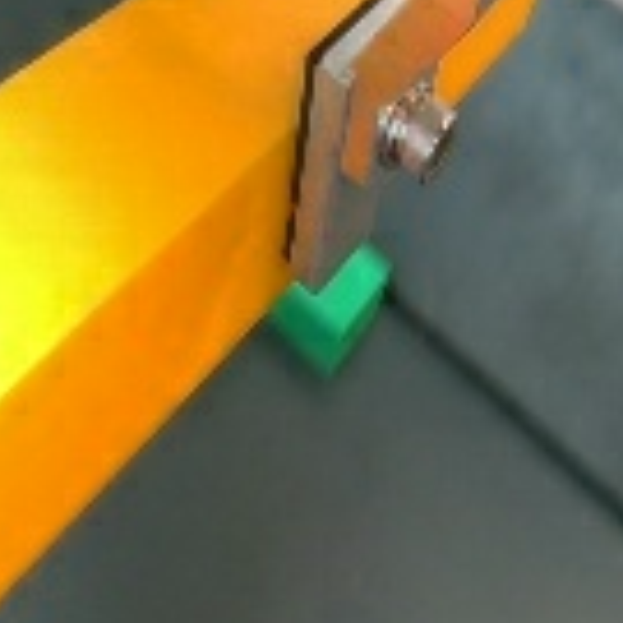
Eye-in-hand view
Of the two, the point at (48, 436) and the point at (209, 394), the farther is the point at (209, 394).
Looking through the camera, the point at (440, 320) is about 41.5 cm away.
The distance from the camera to the point at (403, 76) comes out to 12.3 cm.
The photo places the point at (329, 482) at a depth of 36.7 cm.
The vector from the point at (440, 320) to the point at (403, 76) has a length of 29.9 cm.
Relative to the camera, the point at (399, 597) is deeper than the point at (325, 16) by 20.0 cm.
distance from the point at (329, 482) to the point at (399, 597) is roughly 5.2 cm
